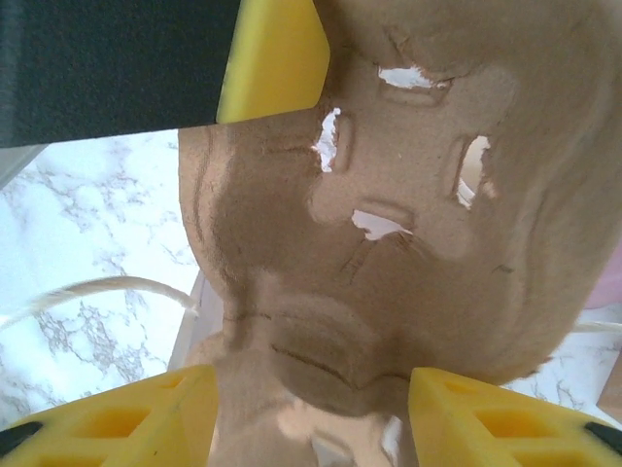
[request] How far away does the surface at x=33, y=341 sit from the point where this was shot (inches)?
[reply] Looks like 16.9in.
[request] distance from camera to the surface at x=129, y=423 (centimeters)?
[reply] Estimated at 7.2cm.
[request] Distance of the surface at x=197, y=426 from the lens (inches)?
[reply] I'd estimate 3.2in.
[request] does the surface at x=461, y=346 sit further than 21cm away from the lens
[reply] No
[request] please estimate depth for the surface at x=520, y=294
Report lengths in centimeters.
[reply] About 8.0cm.
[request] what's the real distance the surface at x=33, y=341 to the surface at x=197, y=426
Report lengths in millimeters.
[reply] Roughly 460mm in a straight line.
